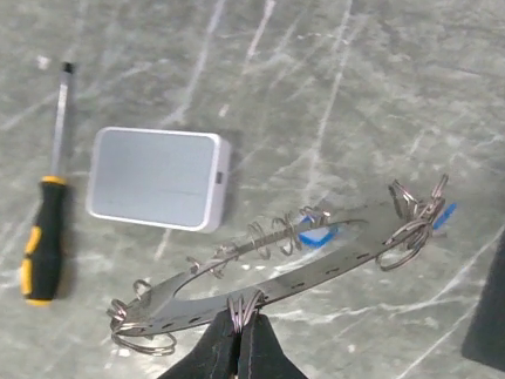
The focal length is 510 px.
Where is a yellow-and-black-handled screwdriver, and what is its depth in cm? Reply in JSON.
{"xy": [42, 251], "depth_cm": 39.9}
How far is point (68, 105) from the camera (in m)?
0.426
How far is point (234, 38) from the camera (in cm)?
37.9
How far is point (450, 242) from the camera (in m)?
0.324
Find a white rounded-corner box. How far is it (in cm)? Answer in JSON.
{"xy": [161, 169], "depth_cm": 36.9}
